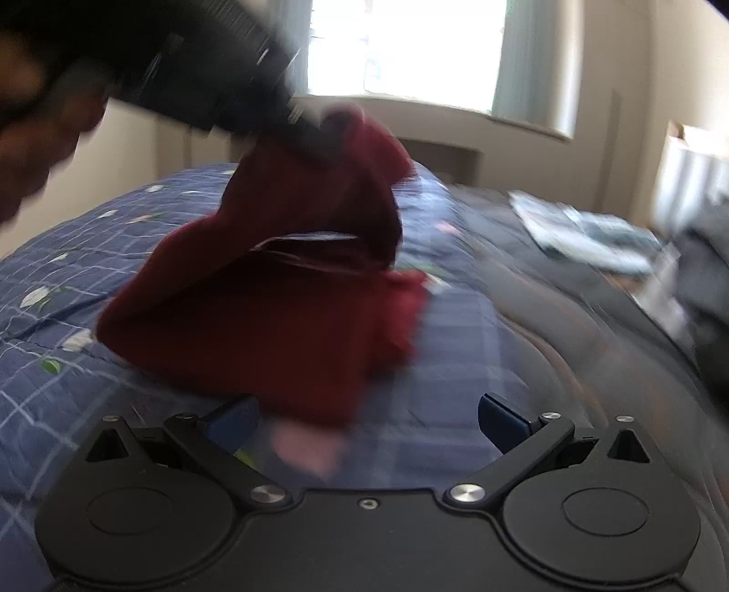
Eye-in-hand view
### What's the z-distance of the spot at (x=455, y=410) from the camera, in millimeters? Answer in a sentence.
The range from the camera to the spot at (x=455, y=410) is 213 millimeters.

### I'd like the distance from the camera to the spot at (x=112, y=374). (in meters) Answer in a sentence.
Looking through the camera, the spot at (x=112, y=374) is about 0.200 meters away.

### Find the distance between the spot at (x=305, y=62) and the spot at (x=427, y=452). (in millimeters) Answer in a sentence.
In the real scene, the spot at (x=305, y=62) and the spot at (x=427, y=452) are separated by 2316 millimeters, point to point.

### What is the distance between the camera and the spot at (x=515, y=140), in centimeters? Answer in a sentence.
From the viewpoint of this photo, the spot at (x=515, y=140) is 147.9 centimeters away.

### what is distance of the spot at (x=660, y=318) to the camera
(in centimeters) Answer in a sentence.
In camera coordinates, the spot at (x=660, y=318) has a depth of 40.4 centimeters.

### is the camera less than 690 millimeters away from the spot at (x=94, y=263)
Yes

